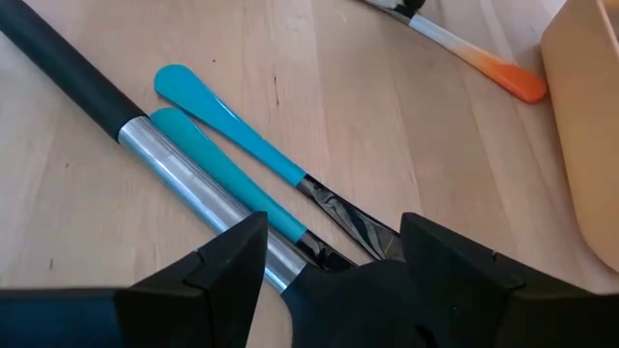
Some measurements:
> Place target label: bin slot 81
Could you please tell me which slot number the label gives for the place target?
Slot 81
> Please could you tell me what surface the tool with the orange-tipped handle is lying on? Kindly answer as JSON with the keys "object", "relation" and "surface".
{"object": "tool with orange-tipped handle", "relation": "on", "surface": "wooden tabletop"}
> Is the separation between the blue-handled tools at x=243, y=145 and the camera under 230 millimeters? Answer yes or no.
Yes.
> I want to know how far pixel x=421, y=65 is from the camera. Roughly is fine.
I'd estimate 204 millimeters.
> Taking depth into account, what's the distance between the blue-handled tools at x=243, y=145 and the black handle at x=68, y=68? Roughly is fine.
94 millimeters
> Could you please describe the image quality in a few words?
Slightly soft and low-resolution
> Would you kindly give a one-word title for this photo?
Utensils
